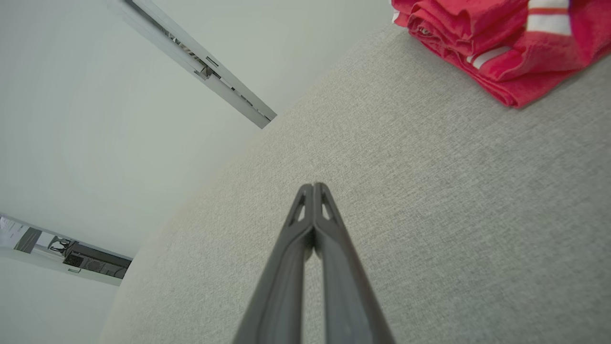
Question: If I drew a straight line from the spot at column 157, row 158 to the spot at column 84, row 182, how long would it be (cm)? A rough figure will do. Just the number.
Answer: 32

Question: In this picture, how far from the camera is the spot at column 75, row 79 (cm)? A rough figure will do. Just the number.
Answer: 63

Question: Seen from the camera, which is farther off, the spot at column 398, row 201 or the spot at column 319, row 151?
Answer: spot at column 319, row 151

Question: Depth reading at the spot at column 84, row 182 (cm)? A rough figure will do. Just the number.
Answer: 85

Question: how far the spot at column 223, row 282 from the spot at column 319, row 151
Answer in cm. A rough figure will do. Just the number.
Answer: 18

Question: Which one is farther, camera-wise: the spot at column 220, row 151 or the spot at column 223, row 282?
Answer: spot at column 220, row 151

Question: How far does the camera sit from the spot at column 157, row 158 (cm)? A rough figure will do. Just the number.
Answer: 83

